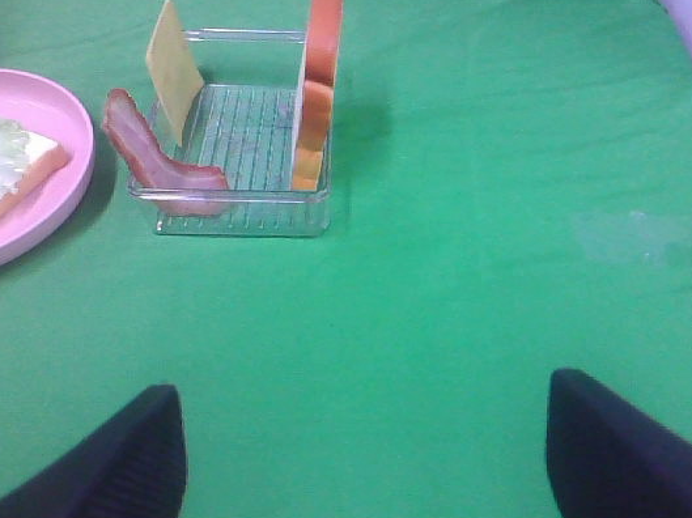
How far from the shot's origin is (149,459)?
4.00 inches

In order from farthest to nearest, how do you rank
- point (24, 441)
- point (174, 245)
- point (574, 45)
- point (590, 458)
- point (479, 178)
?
1. point (574, 45)
2. point (479, 178)
3. point (174, 245)
4. point (24, 441)
5. point (590, 458)

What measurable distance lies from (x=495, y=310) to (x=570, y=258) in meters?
0.075

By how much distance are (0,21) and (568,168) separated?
1.750 feet

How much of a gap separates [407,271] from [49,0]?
467 millimetres

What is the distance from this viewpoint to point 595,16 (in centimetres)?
65.3

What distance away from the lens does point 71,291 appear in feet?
1.425

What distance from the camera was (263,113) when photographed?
1.807 feet

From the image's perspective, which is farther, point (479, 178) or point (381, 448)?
point (479, 178)

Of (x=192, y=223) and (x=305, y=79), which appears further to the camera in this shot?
(x=192, y=223)

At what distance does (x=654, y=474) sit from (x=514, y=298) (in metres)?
0.362

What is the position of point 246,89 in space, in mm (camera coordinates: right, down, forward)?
(-86, -147, 570)

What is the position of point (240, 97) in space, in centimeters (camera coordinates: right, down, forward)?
(-9.1, -13.9, 56.4)

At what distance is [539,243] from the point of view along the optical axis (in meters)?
0.468

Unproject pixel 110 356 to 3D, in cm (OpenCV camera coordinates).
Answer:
(-14.4, 6.0, 40.5)

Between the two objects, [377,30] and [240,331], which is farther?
[377,30]

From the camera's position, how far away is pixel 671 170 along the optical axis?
1.699 feet

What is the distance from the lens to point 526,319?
42.7 cm

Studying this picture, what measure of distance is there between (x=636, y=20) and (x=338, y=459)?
0.536 meters

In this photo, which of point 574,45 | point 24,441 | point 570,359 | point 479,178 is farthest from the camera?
point 574,45

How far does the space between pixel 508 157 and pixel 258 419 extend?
0.948ft

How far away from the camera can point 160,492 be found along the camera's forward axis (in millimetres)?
106

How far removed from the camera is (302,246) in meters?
0.462
